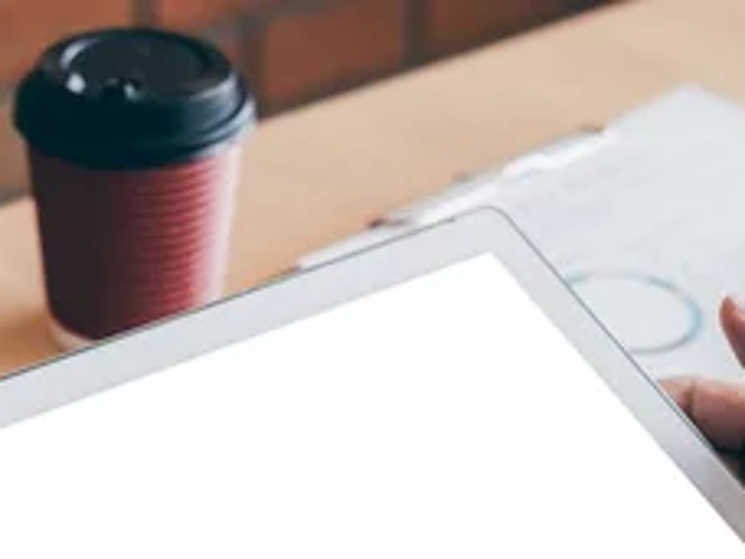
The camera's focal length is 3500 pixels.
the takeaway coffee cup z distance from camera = 1.32 m
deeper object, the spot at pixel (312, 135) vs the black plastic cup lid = the spot at pixel (312, 135)
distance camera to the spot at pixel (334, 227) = 1.49 m
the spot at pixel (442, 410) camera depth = 1.19 m
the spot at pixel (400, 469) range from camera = 1.18 m
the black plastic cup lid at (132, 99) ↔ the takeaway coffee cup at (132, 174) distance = 0.03 m
